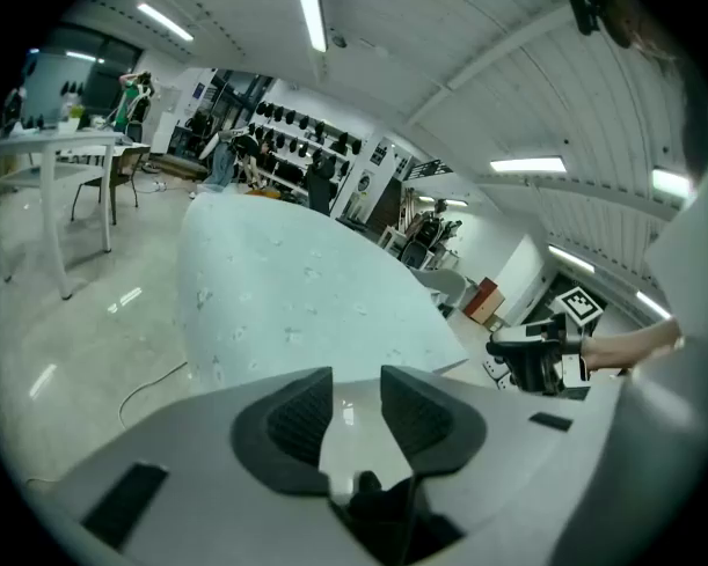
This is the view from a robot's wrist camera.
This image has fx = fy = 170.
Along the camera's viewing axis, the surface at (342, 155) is 8 feet out.
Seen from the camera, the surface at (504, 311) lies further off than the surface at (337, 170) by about 4 feet.
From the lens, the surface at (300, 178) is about 9 feet away.
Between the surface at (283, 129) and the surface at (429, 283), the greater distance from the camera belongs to the surface at (283, 129).
